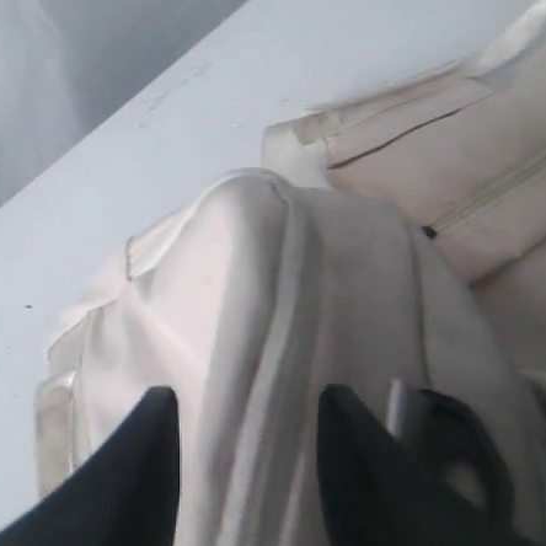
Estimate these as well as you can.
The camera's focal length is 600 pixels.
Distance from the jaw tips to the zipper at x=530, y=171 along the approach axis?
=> approximately 8.3 inches
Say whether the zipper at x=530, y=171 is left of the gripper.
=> no
